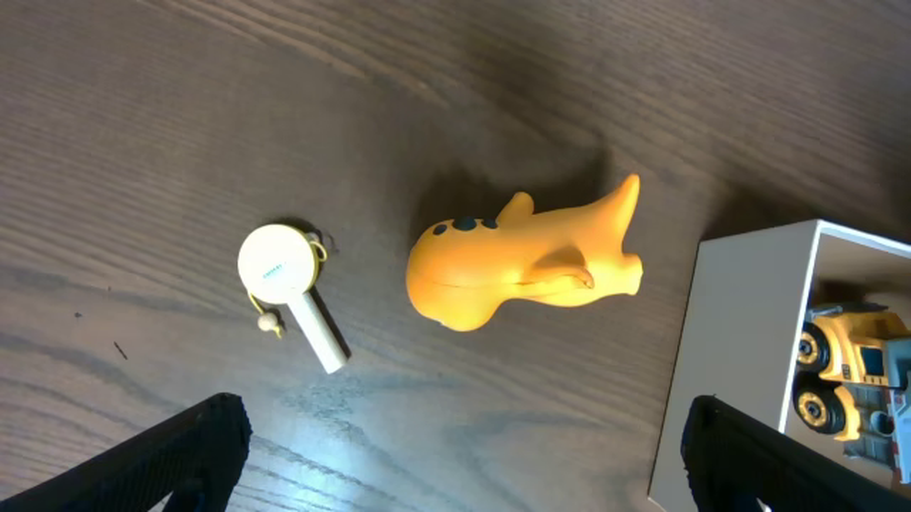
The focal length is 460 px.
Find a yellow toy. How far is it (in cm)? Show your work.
Position in the image: (545, 256)
Opposite edges: (407, 280), (625, 232)
Span in pixels = sqrt((625 - 407)^2 + (280 - 232)^2) = 223 px
Physical span: about 13.1 cm
Distance from the camera = focal length * physical span / span in pixels = 460 * 13.1 / 223 = 27.0 cm
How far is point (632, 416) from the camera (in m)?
0.323
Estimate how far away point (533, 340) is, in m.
0.319
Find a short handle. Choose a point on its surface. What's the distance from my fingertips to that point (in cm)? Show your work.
Where the fingertips would meet: at (454, 420), depth: about 9.5 cm
Short handle: at (305, 307), depth: about 29.3 cm
Ahead = object depth - fingertip depth = 29.3 - 9.5 = 19.8 cm
Right of the fingertips: about -9.7 cm
Down from the fingertips: about -0.1 cm
Distance = sqrt(ahead^2 + right^2 + down^2) = sqrt(19.8^2 + (-9.7)^2 + (-0.1)^2) = 22.0 cm
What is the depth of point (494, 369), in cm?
31.5
